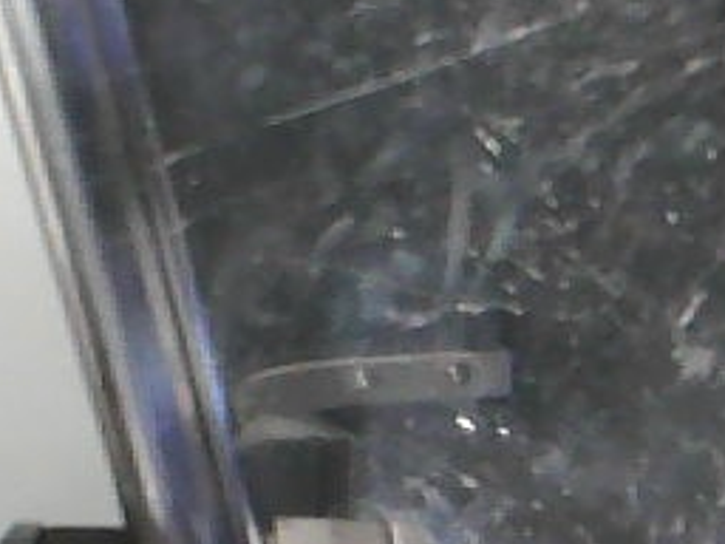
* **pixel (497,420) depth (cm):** 16.7
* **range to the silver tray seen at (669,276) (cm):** 16.8
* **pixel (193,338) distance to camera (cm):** 15.3
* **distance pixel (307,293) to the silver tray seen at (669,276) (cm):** 4.2
